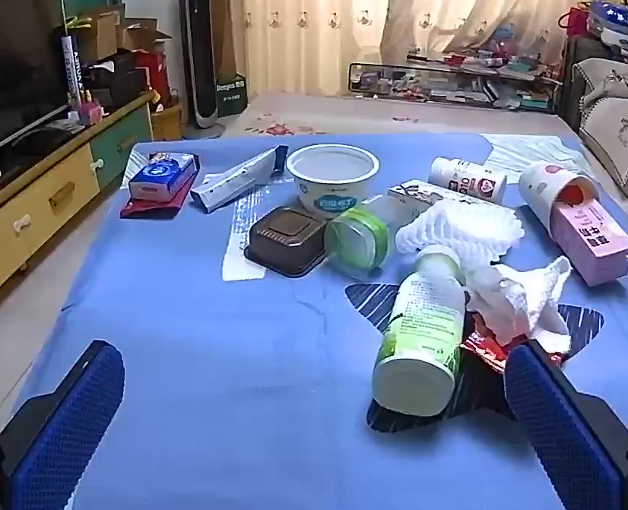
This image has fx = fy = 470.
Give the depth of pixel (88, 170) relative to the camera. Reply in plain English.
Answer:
Looks like 182.4 centimetres.
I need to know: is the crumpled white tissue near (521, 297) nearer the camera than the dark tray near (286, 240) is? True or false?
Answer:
true
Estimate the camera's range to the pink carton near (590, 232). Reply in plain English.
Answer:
41.2 centimetres from the camera.
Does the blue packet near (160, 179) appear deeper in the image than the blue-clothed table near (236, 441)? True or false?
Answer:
true
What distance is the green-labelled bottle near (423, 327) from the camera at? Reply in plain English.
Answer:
Around 32.0 centimetres.
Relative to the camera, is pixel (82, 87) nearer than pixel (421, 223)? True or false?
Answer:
false
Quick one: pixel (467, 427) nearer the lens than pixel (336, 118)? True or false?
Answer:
true
